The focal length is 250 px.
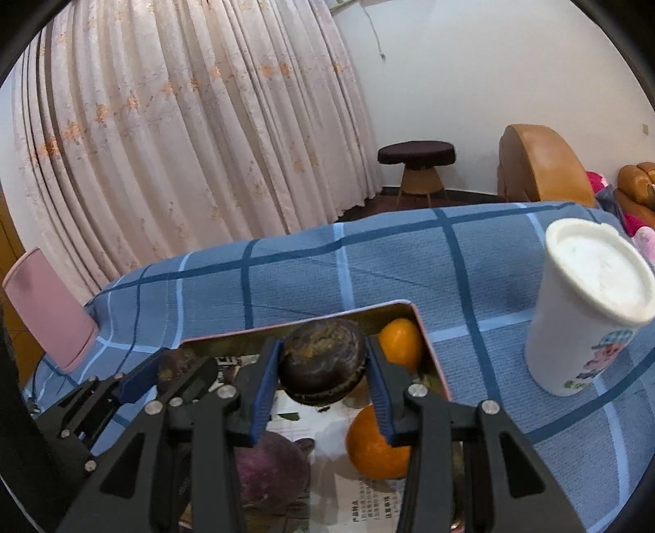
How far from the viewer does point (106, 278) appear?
29.39 inches

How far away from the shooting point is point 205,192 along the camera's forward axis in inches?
42.04

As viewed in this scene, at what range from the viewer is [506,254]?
180 millimetres

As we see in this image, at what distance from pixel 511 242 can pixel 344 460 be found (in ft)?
0.74

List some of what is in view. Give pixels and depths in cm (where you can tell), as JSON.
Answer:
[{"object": "white lidded cup", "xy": [590, 312]}, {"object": "orange", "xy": [401, 342], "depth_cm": 15.5}, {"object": "purple fruit", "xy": [272, 476], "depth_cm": 9.2}]

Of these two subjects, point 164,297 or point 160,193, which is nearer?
point 164,297

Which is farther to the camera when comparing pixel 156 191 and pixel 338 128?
pixel 338 128

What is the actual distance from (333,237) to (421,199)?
6.129 ft

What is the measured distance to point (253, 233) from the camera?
4.580 ft

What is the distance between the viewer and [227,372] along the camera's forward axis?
201 millimetres

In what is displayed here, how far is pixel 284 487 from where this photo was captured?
9.1 centimetres

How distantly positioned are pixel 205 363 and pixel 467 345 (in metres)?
0.19

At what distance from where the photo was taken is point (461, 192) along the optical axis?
1944 mm

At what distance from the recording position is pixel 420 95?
5.266 ft

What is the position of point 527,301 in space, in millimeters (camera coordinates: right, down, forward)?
(183, 18, 164)

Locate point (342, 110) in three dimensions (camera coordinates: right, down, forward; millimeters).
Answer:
(181, -1370, 1687)

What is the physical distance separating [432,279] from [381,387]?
0.15 meters

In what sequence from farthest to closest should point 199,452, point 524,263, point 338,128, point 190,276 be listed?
point 338,128, point 190,276, point 524,263, point 199,452
